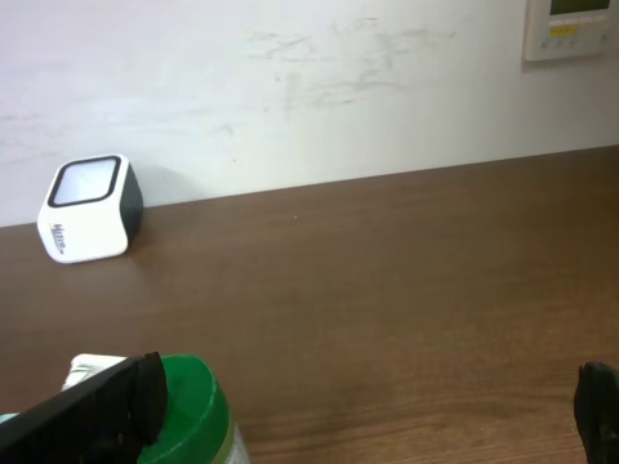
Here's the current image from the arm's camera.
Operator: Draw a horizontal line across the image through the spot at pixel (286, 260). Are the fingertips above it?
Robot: no
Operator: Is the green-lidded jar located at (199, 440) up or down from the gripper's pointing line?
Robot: down
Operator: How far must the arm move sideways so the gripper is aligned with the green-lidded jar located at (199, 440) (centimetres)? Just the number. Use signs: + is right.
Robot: -7.3
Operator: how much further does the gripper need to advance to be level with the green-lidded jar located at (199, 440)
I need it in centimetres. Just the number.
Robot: 6.0
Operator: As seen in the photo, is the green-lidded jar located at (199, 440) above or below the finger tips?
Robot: below
